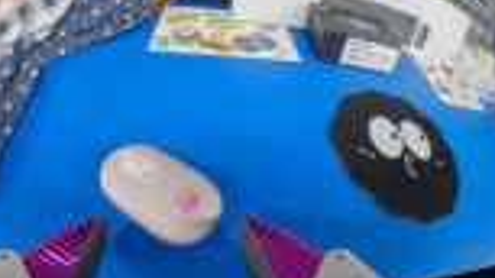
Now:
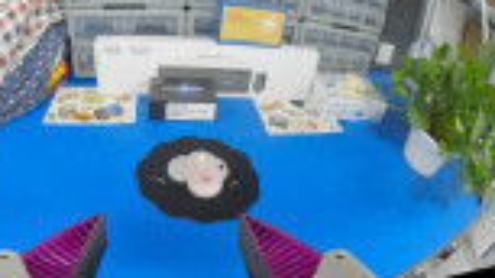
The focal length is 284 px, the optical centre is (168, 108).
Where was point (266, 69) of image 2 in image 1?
[430, 21]
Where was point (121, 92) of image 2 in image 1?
[263, 19]
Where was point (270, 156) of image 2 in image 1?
[452, 130]
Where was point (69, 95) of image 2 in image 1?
[185, 16]
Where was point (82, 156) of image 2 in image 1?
[233, 106]
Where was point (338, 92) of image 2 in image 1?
[482, 65]
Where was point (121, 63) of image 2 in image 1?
out of view
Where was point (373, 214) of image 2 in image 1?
out of view
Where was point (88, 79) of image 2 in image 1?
out of view
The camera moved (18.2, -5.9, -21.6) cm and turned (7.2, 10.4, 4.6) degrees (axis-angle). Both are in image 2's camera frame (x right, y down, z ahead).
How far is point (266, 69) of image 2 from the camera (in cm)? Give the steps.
Match in image 1: (430, 21)
Lens distortion: too large to triangulate
Depth by eye ~ 64.7 cm
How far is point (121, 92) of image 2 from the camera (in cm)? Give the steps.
Match in image 1: (263, 19)
Lens distortion: too large to triangulate
Depth by eye ~ 68.6 cm
